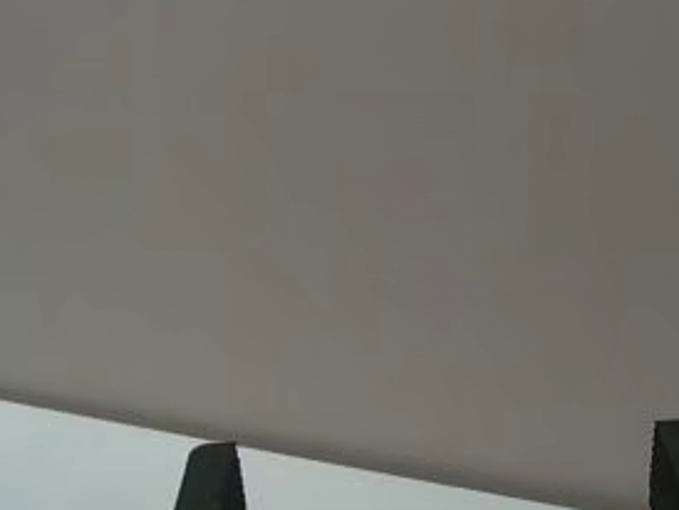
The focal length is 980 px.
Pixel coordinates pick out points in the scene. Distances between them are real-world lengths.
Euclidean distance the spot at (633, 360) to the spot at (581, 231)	2.5 inches
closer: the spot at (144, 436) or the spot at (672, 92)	the spot at (672, 92)
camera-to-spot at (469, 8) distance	14.6 inches
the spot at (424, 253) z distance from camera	16.4 inches
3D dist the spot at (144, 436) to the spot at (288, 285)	4.1 inches
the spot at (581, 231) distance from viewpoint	15.4 inches
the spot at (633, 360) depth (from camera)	16.0 inches
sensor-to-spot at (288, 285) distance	17.3 inches
